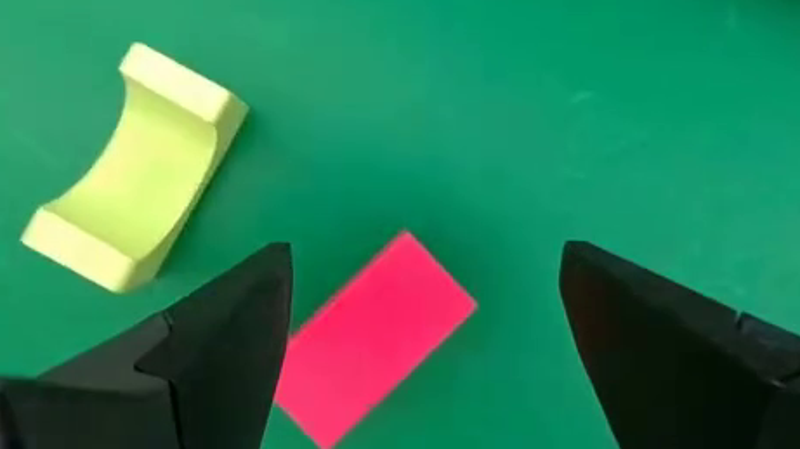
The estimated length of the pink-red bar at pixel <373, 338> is 0.057 meters.
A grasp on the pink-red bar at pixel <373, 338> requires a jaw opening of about 0.030 meters.
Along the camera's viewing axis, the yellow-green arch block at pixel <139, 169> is 0.157 meters out.
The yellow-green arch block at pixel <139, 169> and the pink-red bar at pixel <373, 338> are 0.080 meters apart.
